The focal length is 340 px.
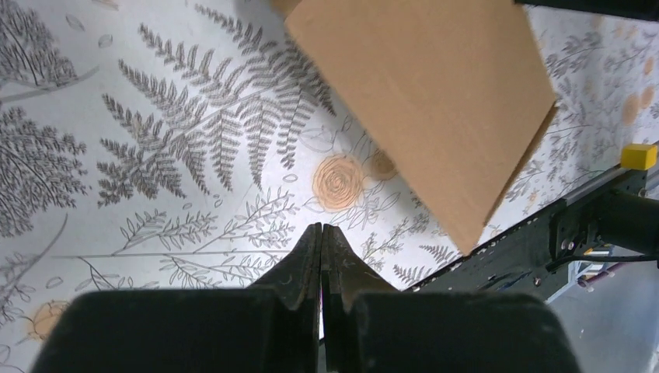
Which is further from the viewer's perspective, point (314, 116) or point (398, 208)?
point (398, 208)

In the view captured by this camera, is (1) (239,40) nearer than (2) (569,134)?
Yes

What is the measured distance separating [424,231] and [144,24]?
0.237m

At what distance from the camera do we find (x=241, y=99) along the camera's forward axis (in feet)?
0.615

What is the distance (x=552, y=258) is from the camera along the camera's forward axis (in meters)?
0.383

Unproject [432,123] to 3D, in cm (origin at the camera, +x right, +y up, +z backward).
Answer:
(6.2, 4.1, -20.5)

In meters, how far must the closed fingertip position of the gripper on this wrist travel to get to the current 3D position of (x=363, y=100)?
0.073

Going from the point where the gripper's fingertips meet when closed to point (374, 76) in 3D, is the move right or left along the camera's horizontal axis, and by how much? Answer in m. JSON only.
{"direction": "right", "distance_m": 0.025}

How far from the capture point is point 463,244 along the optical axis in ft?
0.784

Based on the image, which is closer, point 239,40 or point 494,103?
point 239,40

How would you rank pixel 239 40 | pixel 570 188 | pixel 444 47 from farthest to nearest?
pixel 570 188 → pixel 444 47 → pixel 239 40

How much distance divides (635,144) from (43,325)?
60.1 centimetres

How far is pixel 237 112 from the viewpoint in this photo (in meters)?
0.188

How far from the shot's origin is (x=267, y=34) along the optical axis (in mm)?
186

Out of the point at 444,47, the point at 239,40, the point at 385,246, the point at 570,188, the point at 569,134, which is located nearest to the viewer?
the point at 239,40

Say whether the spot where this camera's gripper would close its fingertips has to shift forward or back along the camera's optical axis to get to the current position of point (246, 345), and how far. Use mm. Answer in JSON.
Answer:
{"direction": "back", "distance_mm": 119}

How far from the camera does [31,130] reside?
148mm

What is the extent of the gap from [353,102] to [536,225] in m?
0.294

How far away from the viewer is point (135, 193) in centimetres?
17.3

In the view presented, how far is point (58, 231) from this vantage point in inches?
6.34

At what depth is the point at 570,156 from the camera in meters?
0.363

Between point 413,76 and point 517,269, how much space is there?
10.78 inches

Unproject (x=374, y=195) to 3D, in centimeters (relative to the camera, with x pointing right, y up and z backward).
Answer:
(3.2, -0.4, -24.7)

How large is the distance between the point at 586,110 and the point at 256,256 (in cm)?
37.7

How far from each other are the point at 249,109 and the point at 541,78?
0.225 metres

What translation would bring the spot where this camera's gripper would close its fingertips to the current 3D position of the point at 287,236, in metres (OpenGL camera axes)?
(-0.027, -0.012, -0.071)

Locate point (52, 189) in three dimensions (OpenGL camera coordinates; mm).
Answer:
(-132, 0, -156)
